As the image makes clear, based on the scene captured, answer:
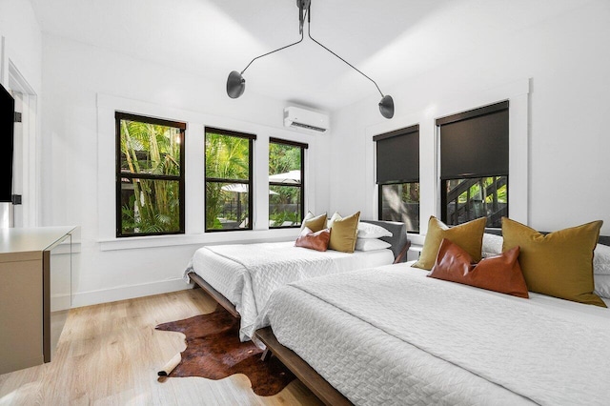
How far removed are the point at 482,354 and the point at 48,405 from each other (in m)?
2.21

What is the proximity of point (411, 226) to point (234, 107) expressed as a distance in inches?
114

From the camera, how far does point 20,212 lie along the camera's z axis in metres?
2.57

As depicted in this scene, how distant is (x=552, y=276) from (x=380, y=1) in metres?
2.32

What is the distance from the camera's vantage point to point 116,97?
3.23 m

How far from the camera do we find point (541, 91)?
2.59 m

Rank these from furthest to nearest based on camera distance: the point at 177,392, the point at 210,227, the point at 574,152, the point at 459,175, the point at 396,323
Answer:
the point at 210,227, the point at 459,175, the point at 574,152, the point at 177,392, the point at 396,323

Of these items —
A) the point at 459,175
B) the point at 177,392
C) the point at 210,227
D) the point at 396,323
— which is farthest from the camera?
the point at 210,227

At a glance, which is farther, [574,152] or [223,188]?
[223,188]

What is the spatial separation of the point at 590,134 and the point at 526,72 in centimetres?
79

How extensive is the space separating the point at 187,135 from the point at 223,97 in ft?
2.44

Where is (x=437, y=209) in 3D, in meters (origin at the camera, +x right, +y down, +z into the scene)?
(1.55, 0.07, 3.43)

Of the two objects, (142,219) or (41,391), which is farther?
(142,219)

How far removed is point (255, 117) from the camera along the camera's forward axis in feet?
14.0

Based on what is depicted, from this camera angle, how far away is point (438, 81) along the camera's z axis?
3.40 m

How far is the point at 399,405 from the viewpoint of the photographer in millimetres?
1042

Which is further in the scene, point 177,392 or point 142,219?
point 142,219

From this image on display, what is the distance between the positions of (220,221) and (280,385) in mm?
2640

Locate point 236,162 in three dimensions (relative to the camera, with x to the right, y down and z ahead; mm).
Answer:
(-983, -584, 4211)

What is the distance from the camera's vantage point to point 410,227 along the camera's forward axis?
3.87 meters

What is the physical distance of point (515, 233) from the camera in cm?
207

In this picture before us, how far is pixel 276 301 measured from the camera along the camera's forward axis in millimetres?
1886

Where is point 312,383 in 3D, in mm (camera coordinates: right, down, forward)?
(35, 885, 1430)
